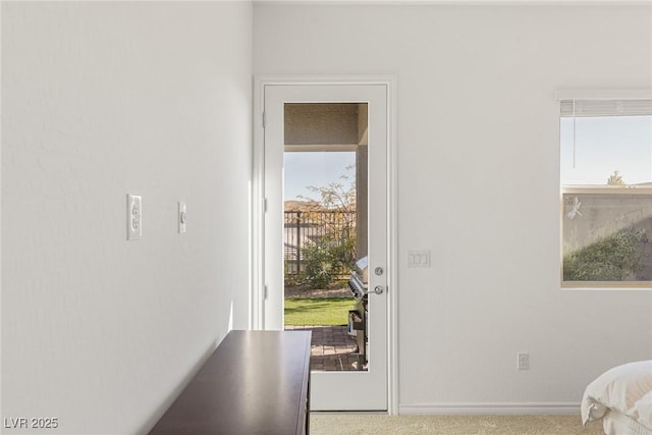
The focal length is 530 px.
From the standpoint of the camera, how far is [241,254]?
2957 millimetres

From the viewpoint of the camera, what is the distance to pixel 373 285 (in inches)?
133

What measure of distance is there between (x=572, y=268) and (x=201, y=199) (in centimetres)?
262

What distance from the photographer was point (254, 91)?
11.0ft

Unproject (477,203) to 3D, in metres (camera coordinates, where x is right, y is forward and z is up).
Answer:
(0.97, 3.37, 0.09)

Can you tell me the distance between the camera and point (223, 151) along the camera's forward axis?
92.4 inches

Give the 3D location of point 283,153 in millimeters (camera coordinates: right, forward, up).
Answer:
(-274, 3414, 416)

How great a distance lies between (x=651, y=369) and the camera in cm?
246

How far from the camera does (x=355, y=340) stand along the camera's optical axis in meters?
3.40

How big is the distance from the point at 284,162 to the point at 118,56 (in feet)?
7.64

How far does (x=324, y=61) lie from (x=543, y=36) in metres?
1.41

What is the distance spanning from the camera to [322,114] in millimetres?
3400

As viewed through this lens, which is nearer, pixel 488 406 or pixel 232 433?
pixel 232 433

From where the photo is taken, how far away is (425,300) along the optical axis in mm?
3383

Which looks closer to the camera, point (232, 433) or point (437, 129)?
point (232, 433)

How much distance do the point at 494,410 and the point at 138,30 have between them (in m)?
3.13

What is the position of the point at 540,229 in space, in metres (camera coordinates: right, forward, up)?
(1.38, 3.38, -0.08)

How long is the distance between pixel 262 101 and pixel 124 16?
7.42 ft

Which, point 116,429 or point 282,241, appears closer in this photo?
point 116,429

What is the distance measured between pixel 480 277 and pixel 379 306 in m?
0.67

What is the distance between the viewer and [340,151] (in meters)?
3.40

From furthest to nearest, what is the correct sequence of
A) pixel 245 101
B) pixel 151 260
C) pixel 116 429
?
pixel 245 101
pixel 151 260
pixel 116 429

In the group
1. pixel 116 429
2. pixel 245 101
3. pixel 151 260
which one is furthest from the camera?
pixel 245 101
